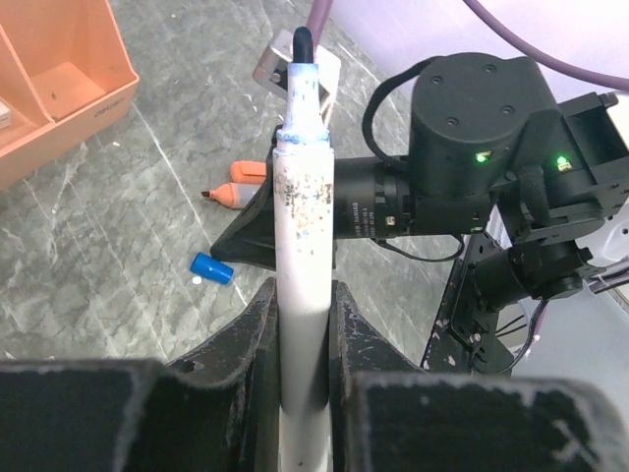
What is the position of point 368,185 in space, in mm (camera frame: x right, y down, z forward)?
(35, -33, 275)

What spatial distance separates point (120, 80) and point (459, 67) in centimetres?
27.1

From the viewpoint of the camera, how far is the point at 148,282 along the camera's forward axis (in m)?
0.316

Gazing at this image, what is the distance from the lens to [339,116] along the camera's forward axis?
0.542m

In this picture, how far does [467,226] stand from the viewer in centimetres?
27.4

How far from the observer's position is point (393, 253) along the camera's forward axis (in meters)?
0.482

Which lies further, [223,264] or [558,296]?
[558,296]

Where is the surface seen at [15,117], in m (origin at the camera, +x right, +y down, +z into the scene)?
(-0.199, -0.079, 0.287)

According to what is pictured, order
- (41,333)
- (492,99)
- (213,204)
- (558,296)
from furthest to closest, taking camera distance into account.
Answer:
(558,296) → (213,204) → (41,333) → (492,99)

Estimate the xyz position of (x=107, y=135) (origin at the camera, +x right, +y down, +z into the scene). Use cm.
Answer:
(-16.9, -8.2, 35.1)

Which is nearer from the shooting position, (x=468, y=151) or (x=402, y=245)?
(x=468, y=151)

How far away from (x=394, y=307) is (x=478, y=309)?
0.132 meters

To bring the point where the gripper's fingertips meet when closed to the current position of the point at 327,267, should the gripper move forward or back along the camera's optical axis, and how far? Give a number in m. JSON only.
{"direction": "back", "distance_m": 0.041}

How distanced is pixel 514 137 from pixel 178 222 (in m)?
0.259

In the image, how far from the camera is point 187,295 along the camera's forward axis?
32.7cm

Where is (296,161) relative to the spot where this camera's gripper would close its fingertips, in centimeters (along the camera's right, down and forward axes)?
(-0.3, -3.5, -5.3)

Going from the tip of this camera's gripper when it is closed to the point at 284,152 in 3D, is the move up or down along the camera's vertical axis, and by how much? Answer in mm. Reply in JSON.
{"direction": "up", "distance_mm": 37}

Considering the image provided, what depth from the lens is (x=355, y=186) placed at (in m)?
0.275

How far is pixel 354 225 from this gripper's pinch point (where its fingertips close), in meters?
0.139

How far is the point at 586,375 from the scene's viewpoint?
23.72 inches

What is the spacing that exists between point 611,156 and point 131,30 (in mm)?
422

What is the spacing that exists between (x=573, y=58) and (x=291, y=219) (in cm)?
66.3

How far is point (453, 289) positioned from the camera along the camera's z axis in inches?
20.07

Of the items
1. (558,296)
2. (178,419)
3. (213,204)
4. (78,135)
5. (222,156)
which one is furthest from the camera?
(558,296)

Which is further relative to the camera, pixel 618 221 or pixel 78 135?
pixel 618 221

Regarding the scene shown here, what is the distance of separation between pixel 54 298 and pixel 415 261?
0.363 meters

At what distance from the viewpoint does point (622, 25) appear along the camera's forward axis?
1.775 feet
